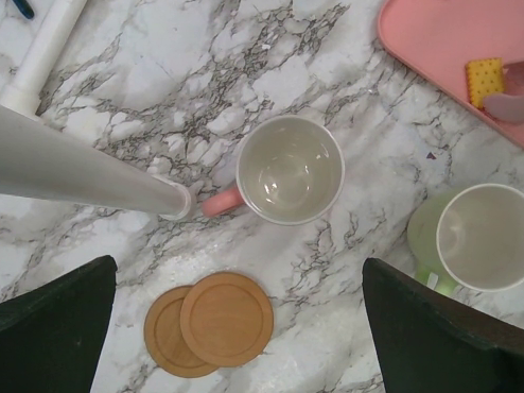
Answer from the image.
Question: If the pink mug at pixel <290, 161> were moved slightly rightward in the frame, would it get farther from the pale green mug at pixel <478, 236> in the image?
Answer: no

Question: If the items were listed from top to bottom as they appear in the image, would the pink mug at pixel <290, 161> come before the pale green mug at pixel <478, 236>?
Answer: yes

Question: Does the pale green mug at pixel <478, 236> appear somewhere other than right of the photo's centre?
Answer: no

